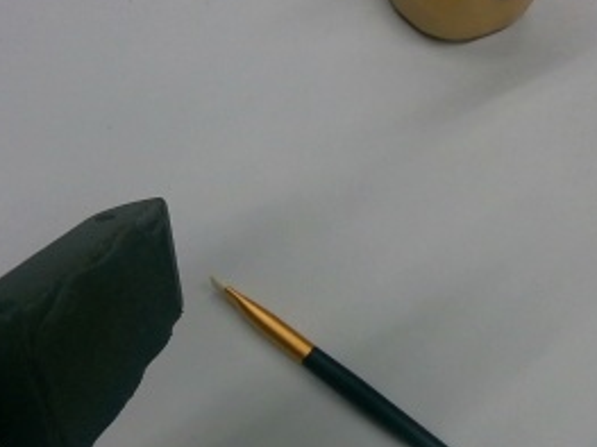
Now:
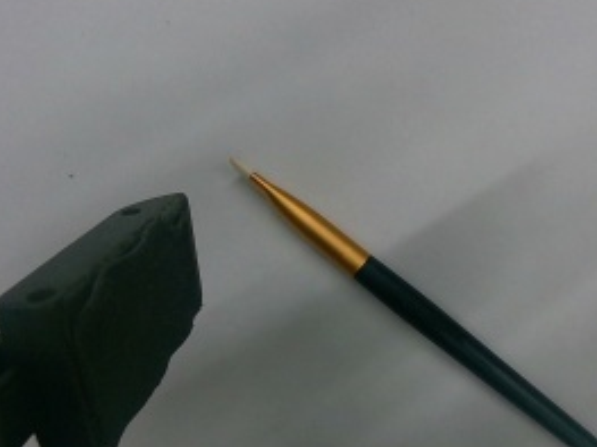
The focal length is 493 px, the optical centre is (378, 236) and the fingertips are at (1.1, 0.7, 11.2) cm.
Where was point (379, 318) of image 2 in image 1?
[325, 399]
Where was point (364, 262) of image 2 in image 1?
[310, 350]
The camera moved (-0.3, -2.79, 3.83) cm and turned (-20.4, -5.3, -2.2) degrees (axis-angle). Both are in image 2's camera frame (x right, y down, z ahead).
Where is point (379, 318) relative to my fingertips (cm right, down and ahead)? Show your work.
Same point in image 1: (325, 399)
Lens distortion: small
Without the rotation = (325, 399) rotated by (20.4, 5.3, 2.2) degrees = (370, 216)
Parallax in y = 216 - 318 = -102 px
Pixels from centre = 216 - 236 = -20 px
Depth = (focal length × move down - pixels from centre × move ahead) / parallax = (493 × (-2.79) - (-20) × 3.83) / (-102) = (-1375.47 - (-76.6)) / (-102) = -1298.87 / (-102) = 12.7 cm
Right of the camera = (x - centre x) × depth / focal length = (379 - 378) × 12.7 / 493 = 0.0 cm
Down from the camera = (y - centre y) × depth / focal length = (318 - 236) × 12.7 / 493 = 2.1 cm
Offset = (right, down, depth) - fingertips = (0.0, 2.1, 12.7) - (1.1, 0.7, 11.2) = (-1.1, 1.4, 1.5) cm
Between the fingers? no
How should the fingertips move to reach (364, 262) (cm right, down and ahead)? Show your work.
Same point in image 1: (310, 350)
Lens distortion: small
Without the rotation = (310, 350) rotated by (20.4, 5.3, 2.2) degrees = (356, 170)
Parallax in y = 170 - 262 = -92 px
Pixels from centre = 170 - 236 = -66 px
Depth = (focal length × move down - pixels from centre × move ahead) / parallax = (493 × (-2.79) - (-66) × 3.83) / (-92) = (-1375.47 - (-252.78)) / (-92) = -1122.69 / (-92) = 12.2 cm
Right of the camera = (x - centre x) × depth / focal length = (364 - 378) × 12.2 / 493 = -0.3 cm
Down from the camera = (y - centre y) × depth / focal length = (262 - 236) × 12.2 / 493 = 0.6 cm
Offset = (right, down, depth) - fingertips = (-0.3, 0.6, 12.2) - (1.1, 0.7, 11.2) = (-1.4, -0.1, 1.0) cm
Between the fingers? maybe
